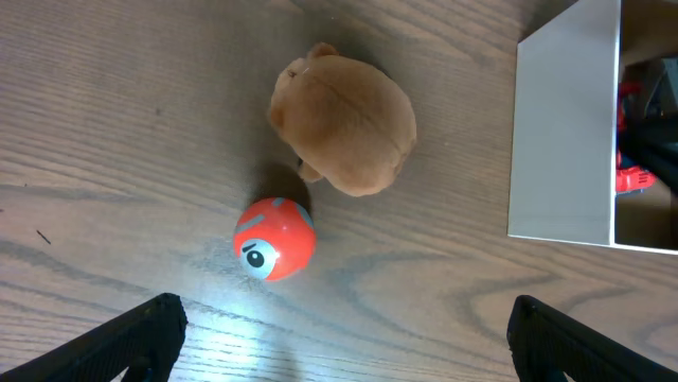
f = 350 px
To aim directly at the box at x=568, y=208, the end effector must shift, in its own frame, down.
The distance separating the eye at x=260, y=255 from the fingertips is 139mm.
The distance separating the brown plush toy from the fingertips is 146mm.
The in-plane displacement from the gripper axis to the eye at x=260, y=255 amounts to 52mm to the left and 63mm down.
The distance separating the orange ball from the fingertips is 135mm.
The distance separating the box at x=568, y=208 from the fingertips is 226mm.
